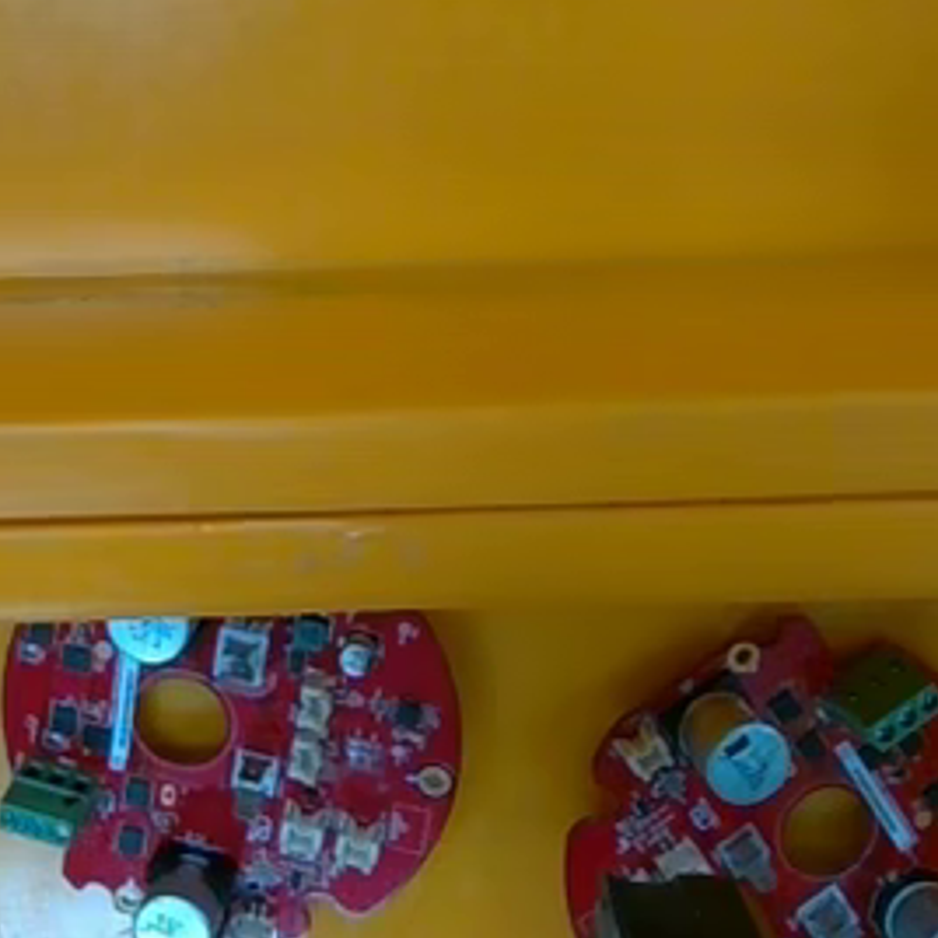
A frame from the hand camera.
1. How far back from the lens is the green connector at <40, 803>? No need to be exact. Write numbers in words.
Twenty-six centimetres.
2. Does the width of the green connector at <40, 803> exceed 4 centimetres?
No.
